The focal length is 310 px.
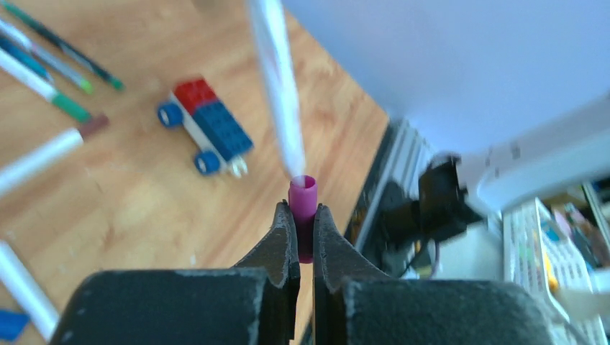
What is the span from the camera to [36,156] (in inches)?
9.49

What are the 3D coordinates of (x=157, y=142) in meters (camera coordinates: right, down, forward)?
(-0.158, -0.034, 0.318)

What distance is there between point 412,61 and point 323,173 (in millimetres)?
329

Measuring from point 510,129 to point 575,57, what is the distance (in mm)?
157

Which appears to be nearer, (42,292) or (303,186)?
(303,186)

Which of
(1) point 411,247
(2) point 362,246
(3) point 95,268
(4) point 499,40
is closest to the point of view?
(3) point 95,268

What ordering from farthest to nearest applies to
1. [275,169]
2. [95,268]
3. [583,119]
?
[275,169] → [583,119] → [95,268]

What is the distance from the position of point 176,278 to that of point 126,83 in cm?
35.9

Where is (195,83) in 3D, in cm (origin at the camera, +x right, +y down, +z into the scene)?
(-11.9, -9.5, 31.9)

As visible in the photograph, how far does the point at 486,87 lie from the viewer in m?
0.591

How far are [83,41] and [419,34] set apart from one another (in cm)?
52.4

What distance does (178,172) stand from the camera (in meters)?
0.318

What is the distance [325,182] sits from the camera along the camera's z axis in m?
0.447

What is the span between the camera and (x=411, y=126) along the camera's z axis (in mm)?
700

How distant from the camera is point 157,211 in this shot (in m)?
0.289

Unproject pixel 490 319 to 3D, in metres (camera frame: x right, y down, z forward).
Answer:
(0.019, 0.015, 0.032)

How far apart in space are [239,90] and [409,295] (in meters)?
0.423

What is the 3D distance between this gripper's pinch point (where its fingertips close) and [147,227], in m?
0.196

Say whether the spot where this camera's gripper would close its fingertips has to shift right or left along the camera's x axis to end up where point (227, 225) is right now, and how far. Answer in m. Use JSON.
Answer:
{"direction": "left", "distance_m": 0.086}

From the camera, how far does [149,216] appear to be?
0.282 m

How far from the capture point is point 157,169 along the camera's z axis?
0.305m

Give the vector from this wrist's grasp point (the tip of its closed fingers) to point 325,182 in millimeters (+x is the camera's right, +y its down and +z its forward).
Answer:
(23, -8, 298)

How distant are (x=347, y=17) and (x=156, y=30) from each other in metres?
0.369

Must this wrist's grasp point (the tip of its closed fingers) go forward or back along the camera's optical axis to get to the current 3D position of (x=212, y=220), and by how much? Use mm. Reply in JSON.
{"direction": "forward", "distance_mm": 169}

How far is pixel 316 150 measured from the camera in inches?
18.30

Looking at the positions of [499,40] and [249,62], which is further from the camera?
[499,40]

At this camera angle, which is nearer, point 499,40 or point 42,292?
point 42,292
